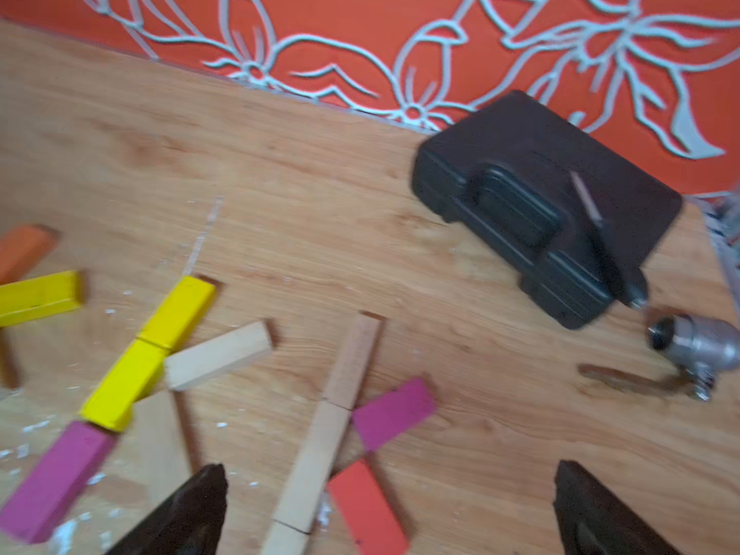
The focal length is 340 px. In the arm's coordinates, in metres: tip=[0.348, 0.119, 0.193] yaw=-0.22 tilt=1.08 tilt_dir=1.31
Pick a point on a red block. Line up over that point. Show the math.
Red block: pixel (356, 492)
Going straight down, the gripper lands at: (370, 520)
Offset right in the image ≈ -0.011 m
Offset up in the image ≈ 0.014 m
Image right, in the arm's axes = (cos(yaw), sin(yaw)) = (cos(-0.22), sin(-0.22)) = (0.976, -0.218)
Image up, in the arm's axes = (-sin(yaw), cos(yaw)) = (0.218, 0.976)
Move = offset right * image right + offset up * image up = -0.011 * (0.976, -0.218) + 0.014 * (0.218, 0.976) = (-0.008, 0.016) m
Target = tip + move = (0.348, 0.119) + (-0.008, 0.016) = (0.340, 0.135) m
Length of the move = sqrt((-0.008)^2 + 0.016^2) = 0.018 m
Lined up before the move (within 0.02 m)? 0.018 < 0.02, so yes
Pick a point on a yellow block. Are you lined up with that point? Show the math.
Yellow block: pixel (27, 300)
Going straight down, the gripper lands at: (370, 520)
Offset right in the image ≈ -0.288 m
Offset up in the image ≈ 0.135 m
Image right, in the arm's axes = (cos(yaw), sin(yaw)) = (cos(-0.22), sin(-0.22)) = (0.976, -0.218)
Image up, in the arm's axes = (-sin(yaw), cos(yaw)) = (0.218, 0.976)
Move = offset right * image right + offset up * image up = -0.288 * (0.976, -0.218) + 0.135 * (0.218, 0.976) = (-0.252, 0.195) m
Target = tip + move = (0.348, 0.119) + (-0.252, 0.195) = (0.096, 0.314) m
Length of the move = sqrt((-0.252)^2 + 0.195^2) = 0.319 m
Lined up (within 0.02 m)? 0.319 >= 0.02, so no
